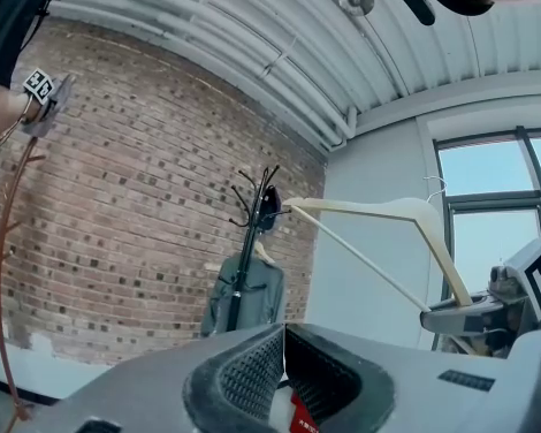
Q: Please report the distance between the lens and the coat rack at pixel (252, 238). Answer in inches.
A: 38 inches.
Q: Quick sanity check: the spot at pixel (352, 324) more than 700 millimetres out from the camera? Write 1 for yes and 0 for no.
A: 1
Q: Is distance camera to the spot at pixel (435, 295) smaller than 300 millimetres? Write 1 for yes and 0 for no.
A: 0
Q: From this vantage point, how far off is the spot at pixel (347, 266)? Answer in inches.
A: 56 inches.
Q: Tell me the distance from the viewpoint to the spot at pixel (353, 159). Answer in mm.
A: 1737 millimetres.
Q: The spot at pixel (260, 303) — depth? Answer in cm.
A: 86 centimetres.
